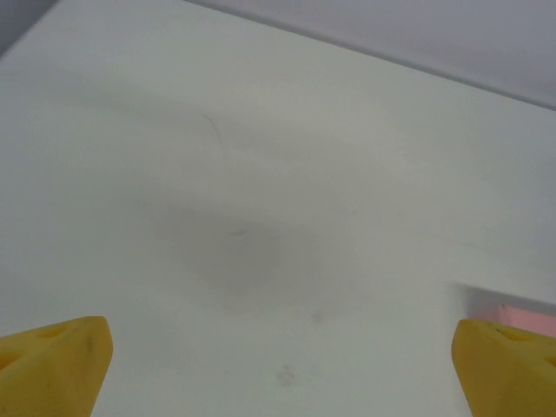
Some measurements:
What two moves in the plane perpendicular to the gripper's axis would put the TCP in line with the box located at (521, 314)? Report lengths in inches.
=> right 9.1 in; down 6.3 in
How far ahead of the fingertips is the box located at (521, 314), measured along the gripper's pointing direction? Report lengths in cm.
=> 17.9 cm
